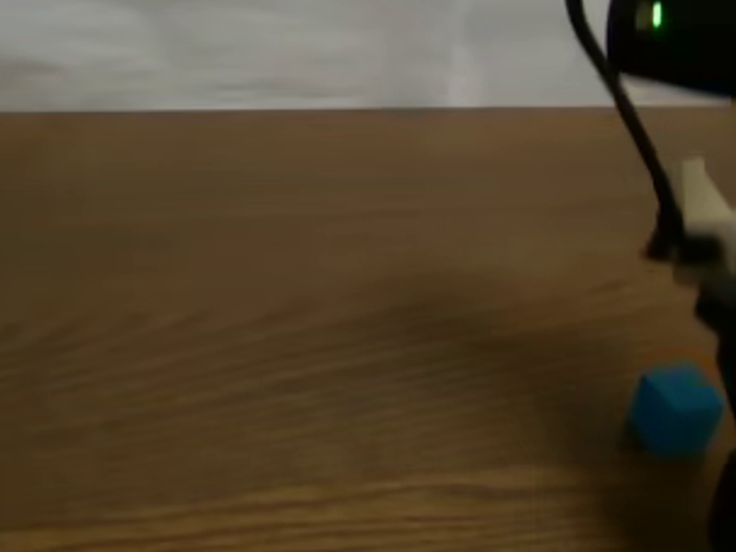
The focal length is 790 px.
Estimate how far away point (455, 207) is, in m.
0.529
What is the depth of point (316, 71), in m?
0.635
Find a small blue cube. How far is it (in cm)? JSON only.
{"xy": [674, 417], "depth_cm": 34.1}
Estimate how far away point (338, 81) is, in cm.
64.4
